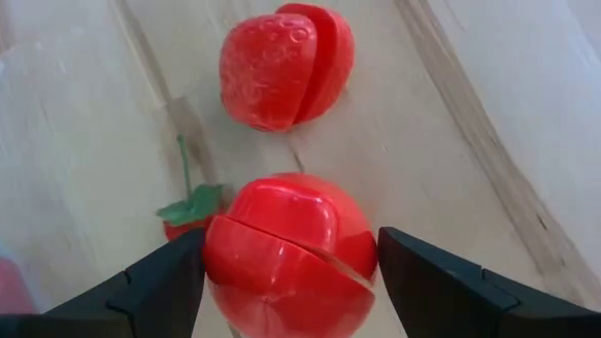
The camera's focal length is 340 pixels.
Which direction, left or right as seen by the camera, moves the small toy strawberry at column 187, row 215 horizontally farther from the glossy red fruit at column 290, row 250?
left
Which sideways nudge to the glossy red fruit at column 290, row 250 is the risky one with the small toy strawberry at column 187, row 215 nearby, left or right from the camera's view?
left
